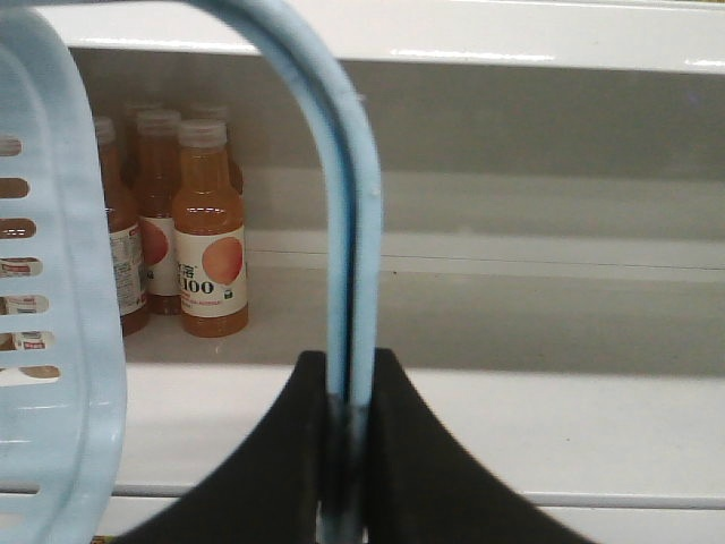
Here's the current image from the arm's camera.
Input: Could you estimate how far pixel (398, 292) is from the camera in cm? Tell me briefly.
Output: Depth: 63.2 centimeters.
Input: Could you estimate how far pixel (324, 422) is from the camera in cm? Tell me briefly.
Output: Depth: 8.8 centimeters.
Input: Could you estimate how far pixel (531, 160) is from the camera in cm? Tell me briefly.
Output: Depth: 64.1 centimeters.
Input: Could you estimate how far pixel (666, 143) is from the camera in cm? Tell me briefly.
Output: Depth: 63.4 centimeters.
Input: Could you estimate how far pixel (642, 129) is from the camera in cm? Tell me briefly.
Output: Depth: 62.9 centimeters.
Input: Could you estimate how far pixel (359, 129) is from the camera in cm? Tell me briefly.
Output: Depth: 9.0 centimeters.
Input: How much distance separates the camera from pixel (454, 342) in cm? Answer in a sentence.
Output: I'd estimate 54.5 centimeters.
